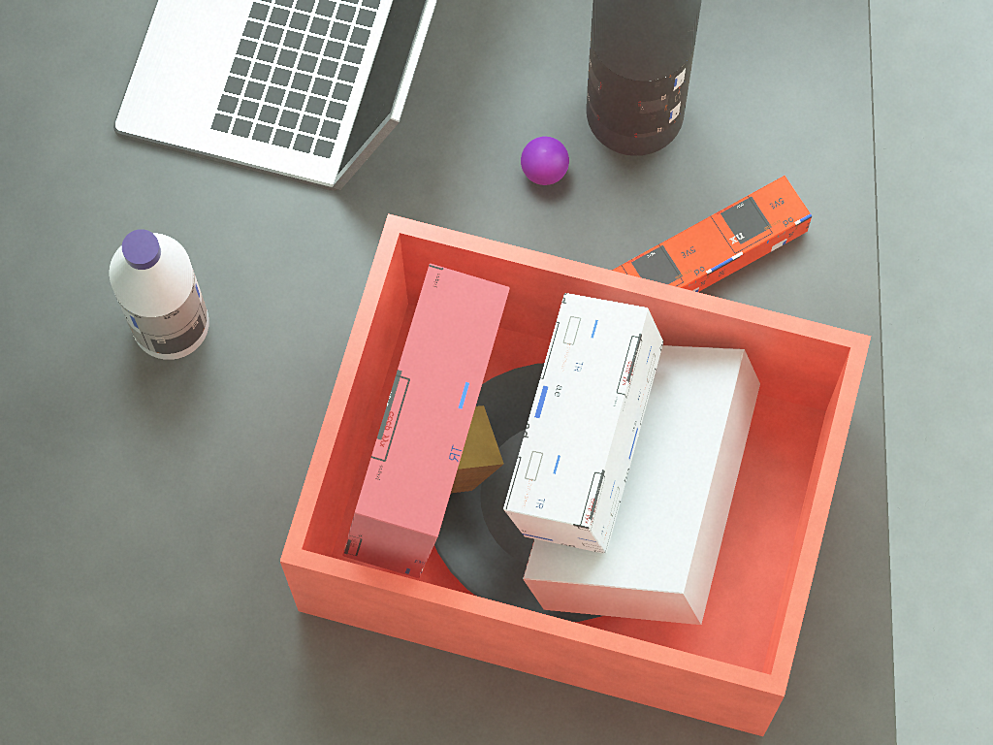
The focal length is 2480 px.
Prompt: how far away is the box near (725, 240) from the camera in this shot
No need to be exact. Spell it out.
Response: two hundred fourteen centimetres

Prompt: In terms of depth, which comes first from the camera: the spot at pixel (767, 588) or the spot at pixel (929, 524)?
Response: the spot at pixel (767, 588)

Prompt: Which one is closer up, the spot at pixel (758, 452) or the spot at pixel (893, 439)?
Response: the spot at pixel (758, 452)

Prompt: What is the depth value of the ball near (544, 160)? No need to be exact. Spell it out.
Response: two hundred sixteen centimetres

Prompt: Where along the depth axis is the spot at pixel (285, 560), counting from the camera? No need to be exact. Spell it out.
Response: one hundred ninety-two centimetres

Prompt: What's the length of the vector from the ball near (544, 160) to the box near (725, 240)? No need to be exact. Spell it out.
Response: seventeen centimetres

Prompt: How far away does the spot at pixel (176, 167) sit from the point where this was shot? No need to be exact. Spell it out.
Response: two hundred twenty-one centimetres

